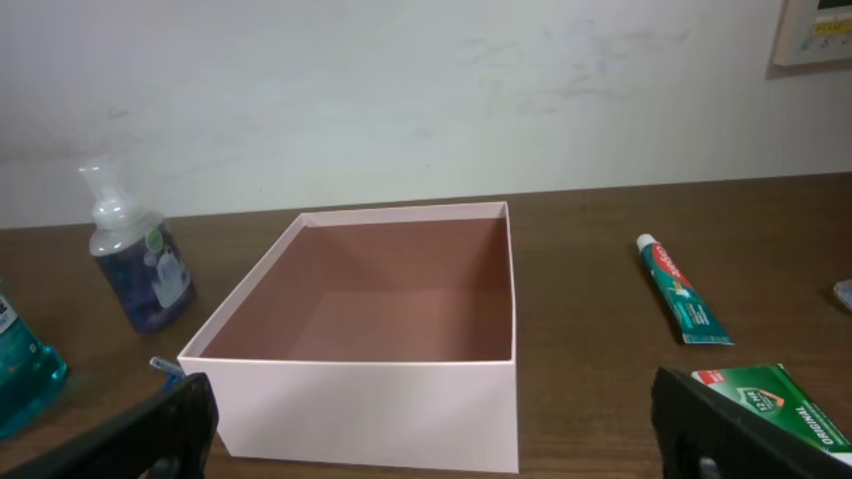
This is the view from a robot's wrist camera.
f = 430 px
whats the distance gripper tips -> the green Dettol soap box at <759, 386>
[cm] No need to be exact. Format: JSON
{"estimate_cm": 26}
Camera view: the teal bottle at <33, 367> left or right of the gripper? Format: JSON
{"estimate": "left"}
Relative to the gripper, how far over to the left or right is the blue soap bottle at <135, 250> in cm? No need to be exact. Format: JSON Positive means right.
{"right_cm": -27}
